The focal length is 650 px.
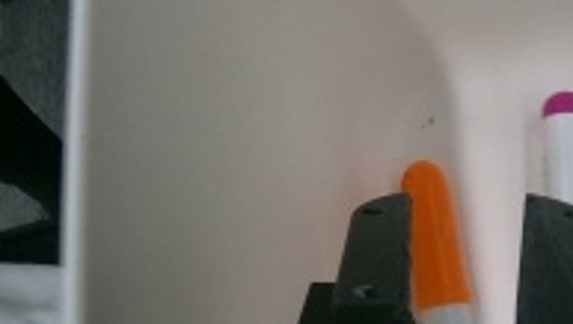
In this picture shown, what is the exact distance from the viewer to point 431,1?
0.195m

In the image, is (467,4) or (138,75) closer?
(138,75)

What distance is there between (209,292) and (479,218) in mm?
131

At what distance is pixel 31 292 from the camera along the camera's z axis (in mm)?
359

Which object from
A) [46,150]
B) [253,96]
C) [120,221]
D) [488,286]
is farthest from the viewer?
[46,150]

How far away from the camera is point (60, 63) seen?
1.189 m

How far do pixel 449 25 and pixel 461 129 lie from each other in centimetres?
3.5

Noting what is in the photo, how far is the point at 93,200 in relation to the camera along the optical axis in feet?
0.269

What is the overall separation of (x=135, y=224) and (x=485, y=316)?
0.447 ft

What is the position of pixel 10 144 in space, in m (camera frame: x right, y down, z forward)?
(-0.179, -0.011, 0.467)

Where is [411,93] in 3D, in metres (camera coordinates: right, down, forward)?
(0.041, -0.022, 0.211)

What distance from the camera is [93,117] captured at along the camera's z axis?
0.086 meters

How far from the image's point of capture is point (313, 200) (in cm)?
14.8

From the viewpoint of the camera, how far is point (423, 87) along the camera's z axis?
0.214 meters

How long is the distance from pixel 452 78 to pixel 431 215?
0.052m

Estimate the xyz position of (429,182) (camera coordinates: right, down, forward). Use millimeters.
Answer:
(45, 7, 200)

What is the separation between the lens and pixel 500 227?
7.87 inches

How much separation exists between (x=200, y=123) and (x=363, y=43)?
89 millimetres

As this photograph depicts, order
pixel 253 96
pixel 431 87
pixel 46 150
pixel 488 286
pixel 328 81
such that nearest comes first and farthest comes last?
pixel 253 96
pixel 328 81
pixel 488 286
pixel 431 87
pixel 46 150

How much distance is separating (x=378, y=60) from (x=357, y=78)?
0.015 metres

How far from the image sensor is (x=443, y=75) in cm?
21.7

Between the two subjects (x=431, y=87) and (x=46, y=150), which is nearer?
(x=431, y=87)

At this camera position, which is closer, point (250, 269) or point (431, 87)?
point (250, 269)
